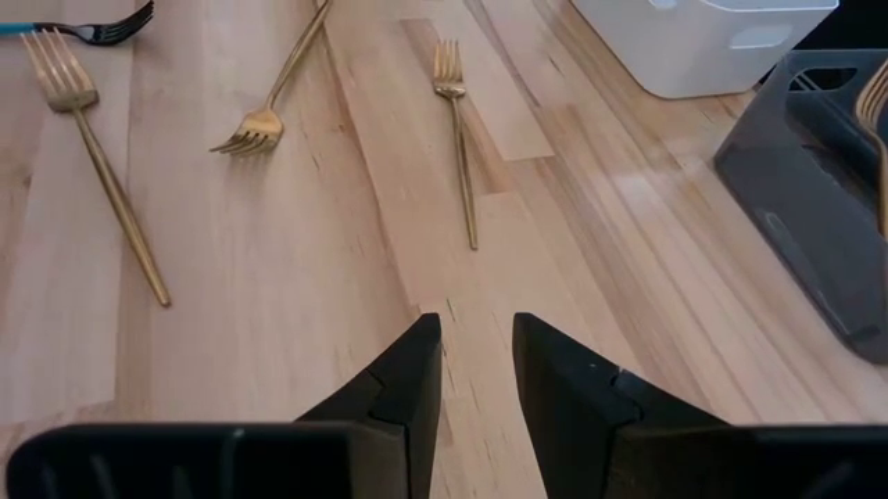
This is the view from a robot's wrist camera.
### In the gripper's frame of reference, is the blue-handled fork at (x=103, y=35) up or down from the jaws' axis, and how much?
Up: 8.8 cm.

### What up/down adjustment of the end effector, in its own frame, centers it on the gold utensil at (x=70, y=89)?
Up: 5.2 cm.

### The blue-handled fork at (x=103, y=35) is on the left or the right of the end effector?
Left.

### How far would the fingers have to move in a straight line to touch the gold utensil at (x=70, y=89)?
32.0 cm.

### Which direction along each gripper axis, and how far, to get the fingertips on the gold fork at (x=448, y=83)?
Left: 0.6 cm, up: 5.5 cm, forward: 27.6 cm.

